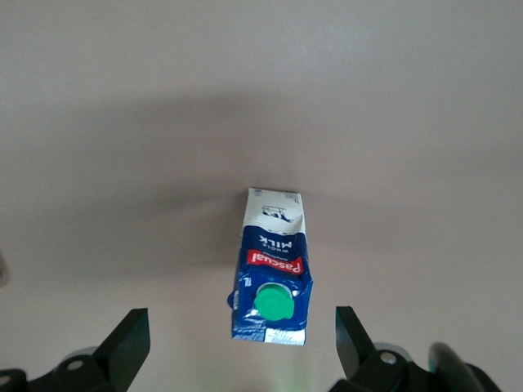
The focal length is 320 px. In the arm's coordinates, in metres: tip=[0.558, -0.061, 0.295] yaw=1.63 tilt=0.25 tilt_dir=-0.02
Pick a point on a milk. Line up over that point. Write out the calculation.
Milk: at (272, 269)
Where the gripper would land: (257, 162)
Error right in the image: about 0.018 m
Error up in the image: about -0.056 m
Image right, in the arm's axes = (cos(yaw), sin(yaw)) = (cos(1.63), sin(1.63)) = (-0.059, 0.998)
Image up, in the arm's axes = (-sin(yaw), cos(yaw)) = (-0.998, -0.059)
Move = error right * image right + error up * image up = 0.018 * (-0.059, 0.998) + (-0.056) * (-0.998, -0.059) = (0.055, 0.021) m
Target = tip + move = (0.558, -0.061) + (0.055, 0.021) = (0.613, -0.040) m
Length of the move = sqrt(0.055^2 + 0.021^2) = 0.059 m
Already lined up (within 0.02 m)? 0.059 >= 0.02, so no
